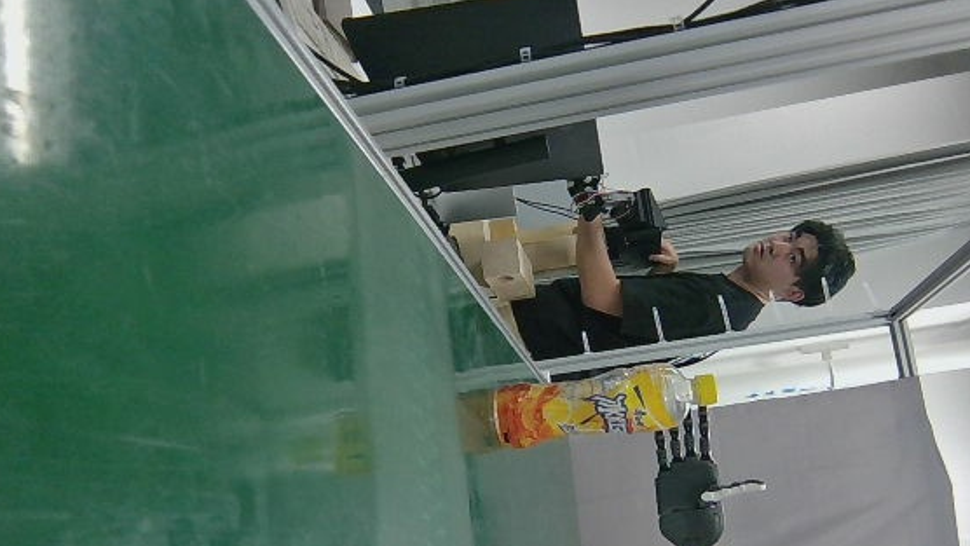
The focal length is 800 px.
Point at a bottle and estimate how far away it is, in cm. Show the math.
Location: (578, 403)
Opposite edges: (601, 375), (609, 431)
Size in the image = √((609 - 601)² + (431 - 375)²) = 57 px
Real size ≈ 5.9 cm
Depth = focal length · real size / size in the image = 800 · 5.9 / 57 = 82.8 cm
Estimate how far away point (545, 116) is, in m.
0.705
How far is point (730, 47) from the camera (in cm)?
65.8
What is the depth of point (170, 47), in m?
0.261
